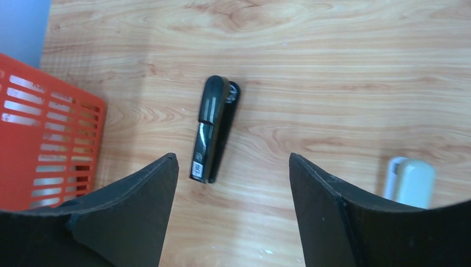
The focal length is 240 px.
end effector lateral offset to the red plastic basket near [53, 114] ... left by 9.7 in
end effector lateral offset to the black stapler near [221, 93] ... left by 0.4 in
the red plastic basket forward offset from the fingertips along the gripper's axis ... 5.8 in
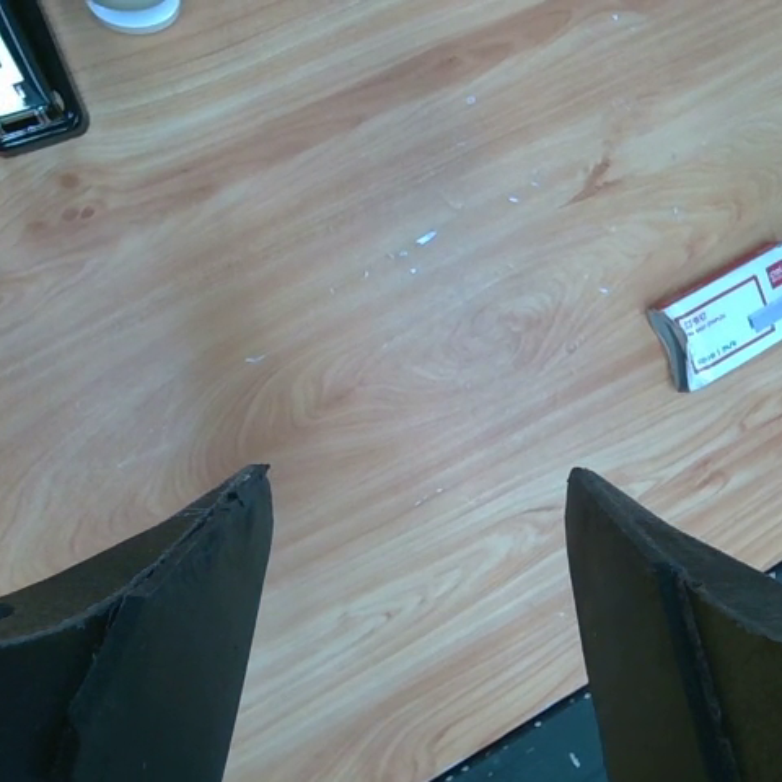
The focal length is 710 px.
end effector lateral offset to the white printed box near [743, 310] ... right by 5.4 in
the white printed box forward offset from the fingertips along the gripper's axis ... 5.4 in
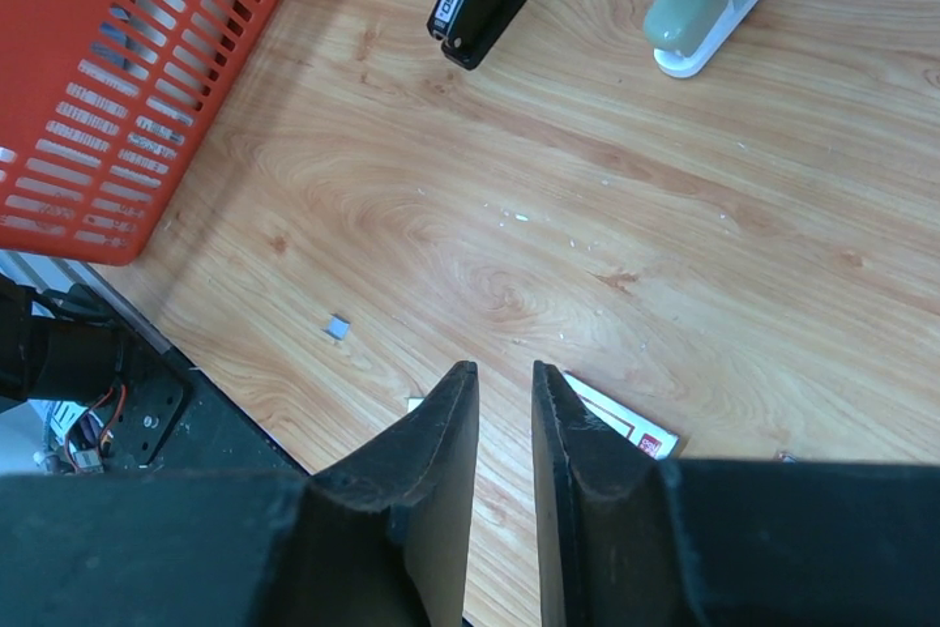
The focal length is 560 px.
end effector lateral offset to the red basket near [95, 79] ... left by 11.2 in
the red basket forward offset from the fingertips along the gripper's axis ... 11.6 in
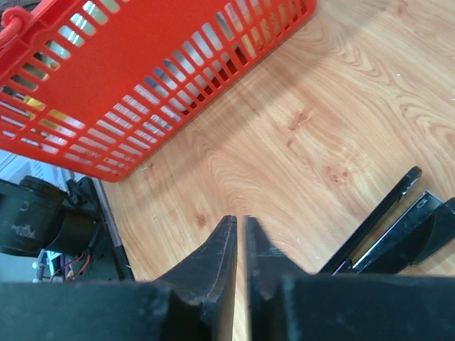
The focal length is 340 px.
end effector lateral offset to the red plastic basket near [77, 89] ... left by 6.6 in
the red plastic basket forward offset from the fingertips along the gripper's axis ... 8.6 in
